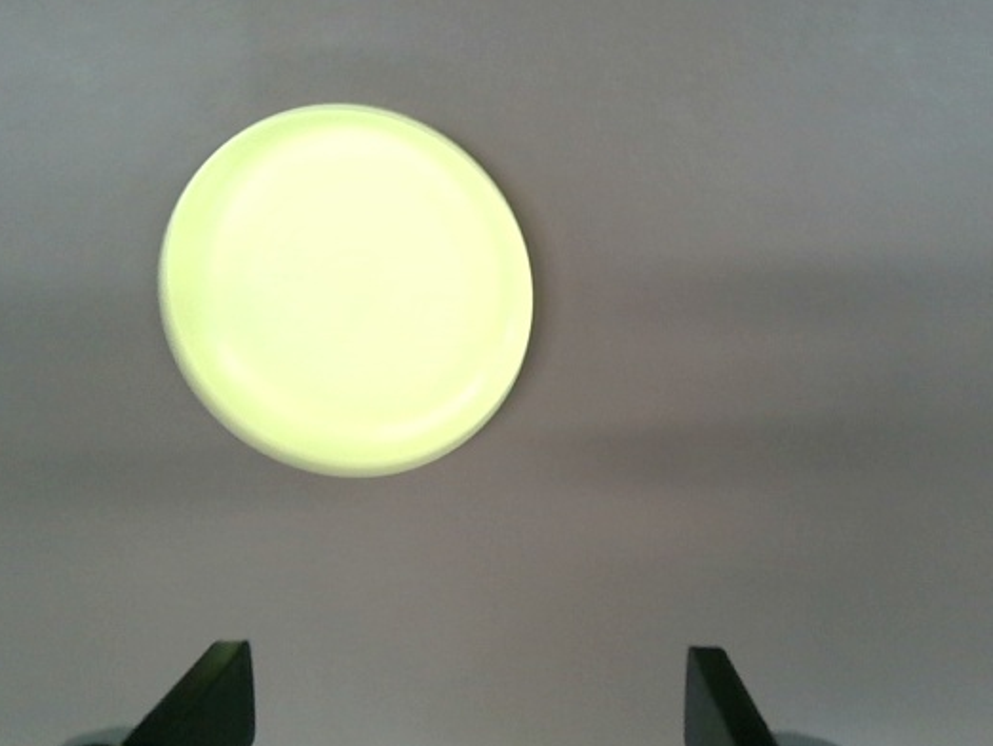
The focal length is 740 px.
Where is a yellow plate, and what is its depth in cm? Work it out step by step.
Position in the image: (345, 284)
Endpoints: (160, 290), (531, 290)
Size in pixels = 531 - 160 = 371 px
Physical size: about 18.8 cm
Distance from the camera = focal length * physical size / size in pixels = 740 * 18.8 / 371 = 37.5 cm
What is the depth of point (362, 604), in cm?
44.6
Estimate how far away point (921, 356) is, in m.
0.41
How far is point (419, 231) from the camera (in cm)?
37.4
